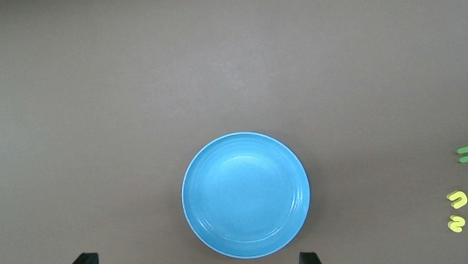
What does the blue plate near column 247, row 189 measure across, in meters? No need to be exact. about 0.19 meters
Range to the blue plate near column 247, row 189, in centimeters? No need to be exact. about 54 centimeters
